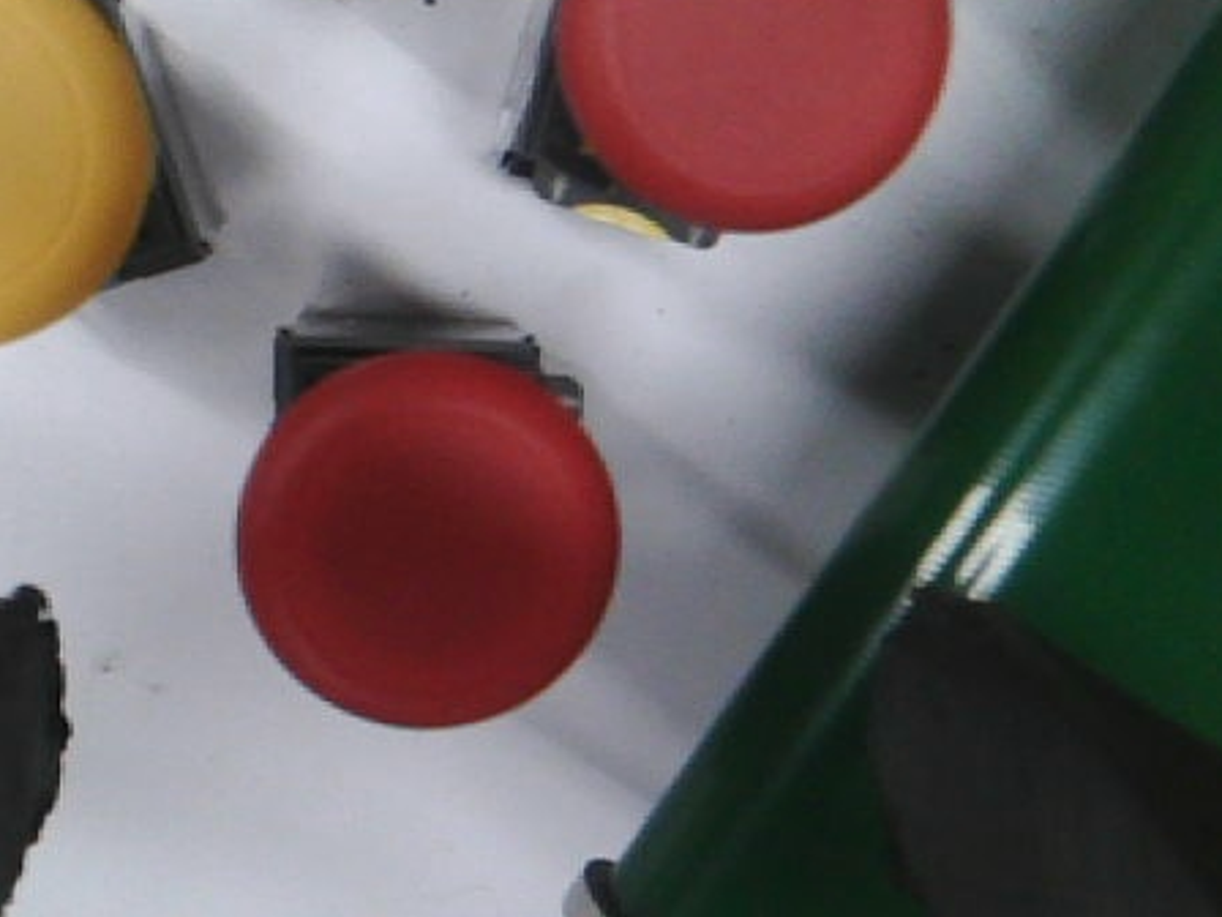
What's the distance to the red button from the camera position?

approximately 5.1 inches

How wide does the hand have to open to take the red button?

approximately 1.5 inches

